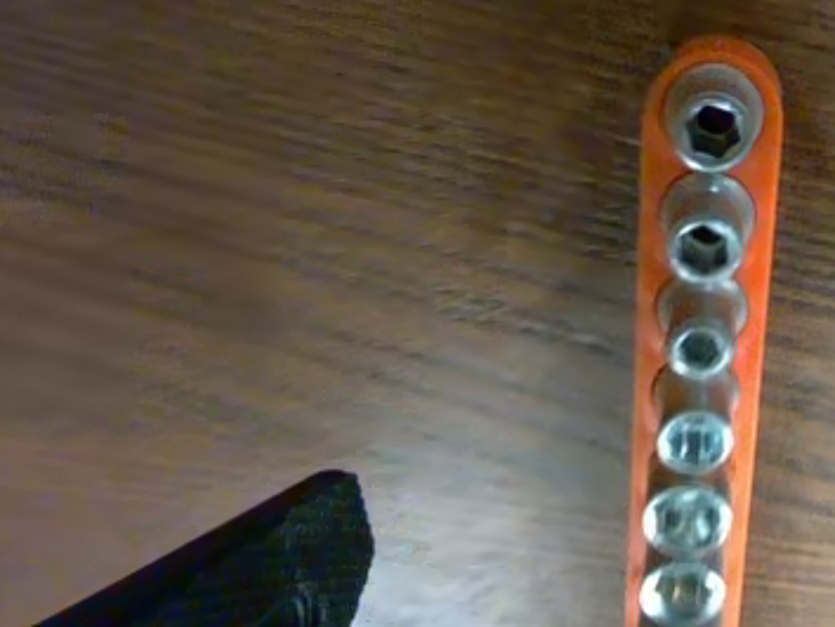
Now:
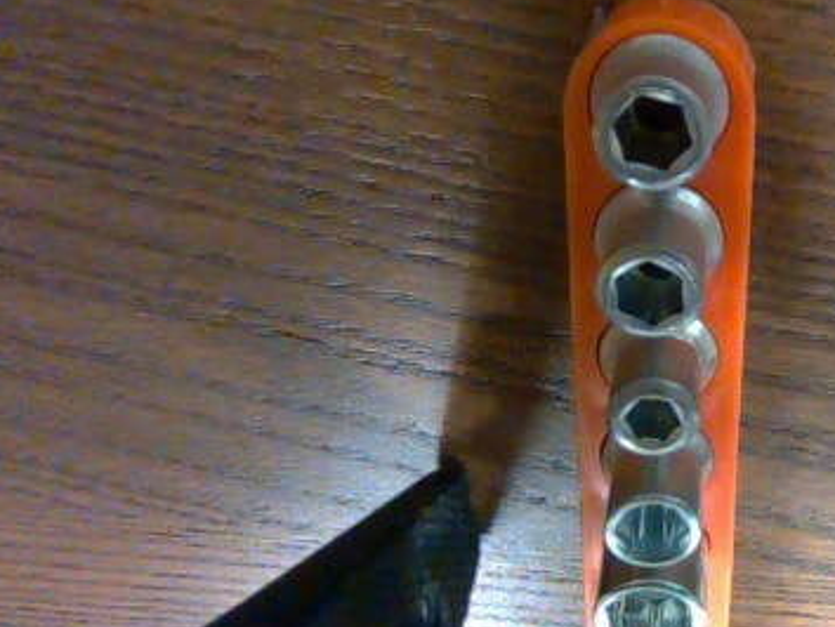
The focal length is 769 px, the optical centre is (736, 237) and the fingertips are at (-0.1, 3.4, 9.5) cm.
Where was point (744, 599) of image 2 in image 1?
[756, 535]
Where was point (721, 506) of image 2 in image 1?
[744, 432]
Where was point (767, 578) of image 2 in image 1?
[776, 517]
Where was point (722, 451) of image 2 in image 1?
[748, 386]
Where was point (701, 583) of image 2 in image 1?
[728, 491]
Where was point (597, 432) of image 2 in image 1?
[647, 369]
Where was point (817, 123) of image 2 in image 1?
[827, 135]
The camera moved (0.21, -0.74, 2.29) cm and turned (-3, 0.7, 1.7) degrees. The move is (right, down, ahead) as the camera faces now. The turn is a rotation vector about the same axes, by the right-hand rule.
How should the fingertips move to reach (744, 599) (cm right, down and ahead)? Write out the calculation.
In image 1: (756, 535)
Lens distortion: small
Corrected for the turn = (756, 535) rotated by (3, -0.7, -1.7) degrees = (754, 489)
Parallax in y = 489 − 599 = -110 px
Pixels from centre = 489 − 237 = 252 px
Depth = (focal length × move down − pixels from centre × move ahead) / parallax = (769 × (-0.74) − 252 × 2.29) / (-110) = (-569.06 − 577.08) / (-110) = -1146.14 / (-110) = 10.4 cm
Right of the camera = (x − centre x) × depth / focal length = (744 − 736) × 10.4 / 769 = 0.1 cm
Down from the camera = (y − centre y) × depth / focal length = (599 − 237) × 10.4 / 769 = 4.9 cm
Offset = (right, down, depth) − fingertips = (0.1, 4.9, 10.4) − (-0.1, 3.4, 9.5) = (0.2, 1.5, 0.9) cm
Between the fingers? no
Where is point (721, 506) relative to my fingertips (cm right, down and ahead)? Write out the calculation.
In image 1: (744, 432)
Lens distortion: small
Corrected for the turn = (744, 432) rotated by (3, -0.7, -1.7) degrees = (740, 389)
Parallax in y = 389 − 506 = -117 px
Pixels from centre = 389 − 237 = 152 px
Depth = (focal length × move down − pixels from centre × move ahead) / parallax = (769 × (-0.74) − 152 × 2.29) / (-117) = (-569.06 − 348.08) / (-117) = -917.14 / (-117) = 7.8 cm
Right of the camera = (x − centre x) × depth / focal length = (721 − 736) × 7.8 / 769 = -0.2 cm
Down from the camera = (y − centre y) × depth / focal length = (506 − 237) × 7.8 / 769 = 2.7 cm
Offset = (right, down, depth) − fingertips = (-0.2, 2.7, 7.8) − (-0.1, 3.4, 9.5) = (-0.1, -0.7, -1.7) cm
Between the fingers? maybe
